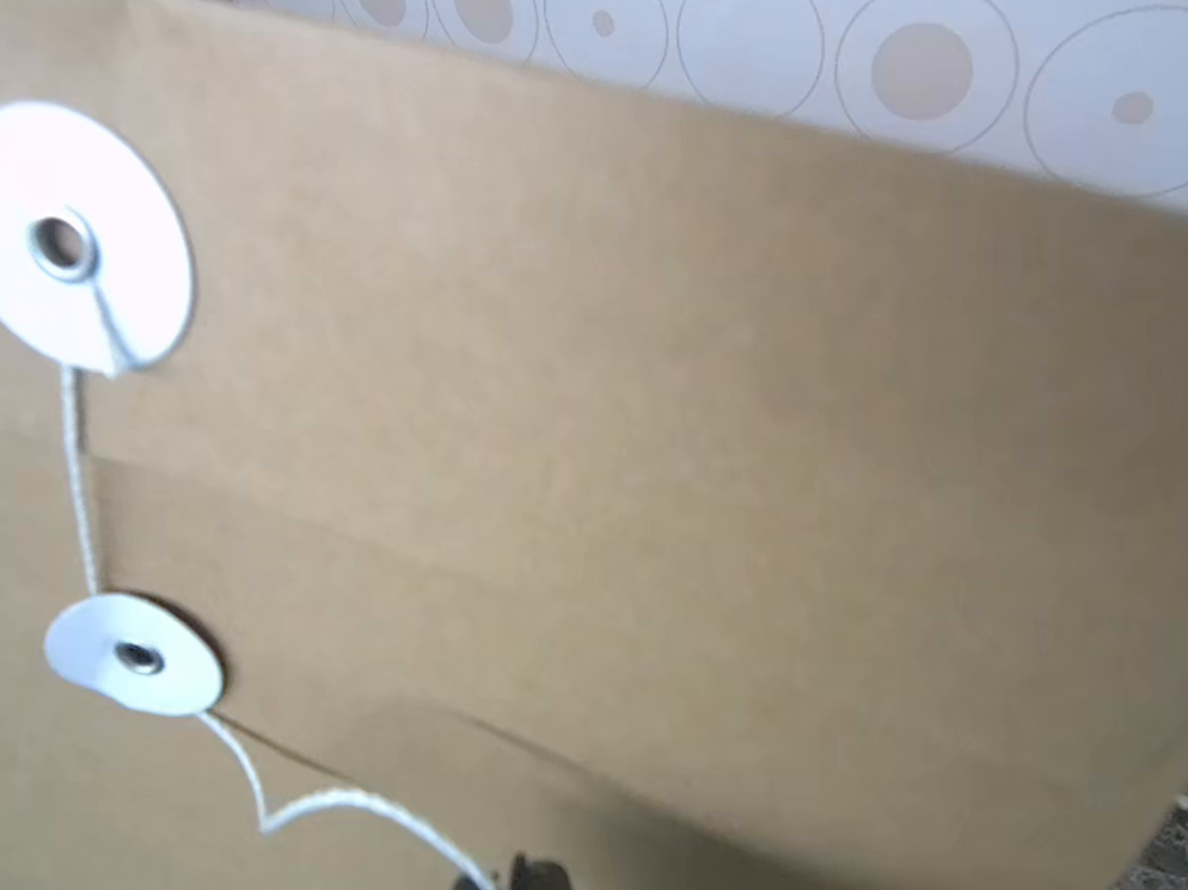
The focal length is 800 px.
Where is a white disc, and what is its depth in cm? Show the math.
Position in the image: (126, 649)
Edges: (58, 617), (221, 693)
Span in the image = √((221 − 58)² + (693 − 617)²) = 180 px
Actual span ≈ 2.5 cm
Distance from the camera = focal length × actual span / span in the image = 800 × 2.5 / 180 = 11.1 cm
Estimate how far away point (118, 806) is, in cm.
13.9
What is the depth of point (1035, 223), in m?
0.052
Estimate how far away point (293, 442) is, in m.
0.084
